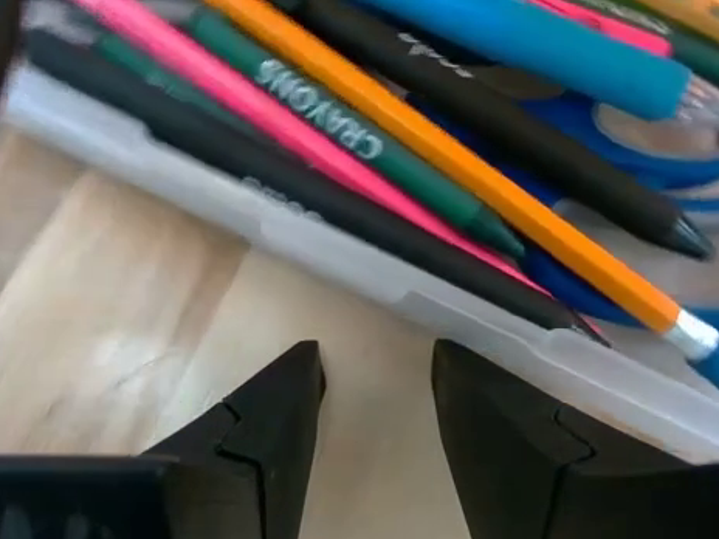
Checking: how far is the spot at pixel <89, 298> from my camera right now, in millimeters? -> The spot at pixel <89, 298> sits about 123 mm away.
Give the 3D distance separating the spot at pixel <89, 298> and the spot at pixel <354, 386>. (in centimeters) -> It's about 7.1 cm.
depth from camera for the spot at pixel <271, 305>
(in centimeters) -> Depth: 13.0 cm.
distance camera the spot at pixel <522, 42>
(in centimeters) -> The depth is 12.0 cm.
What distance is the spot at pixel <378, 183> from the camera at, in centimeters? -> It's roughly 12.1 cm from the lens.
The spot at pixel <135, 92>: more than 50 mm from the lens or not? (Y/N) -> Y
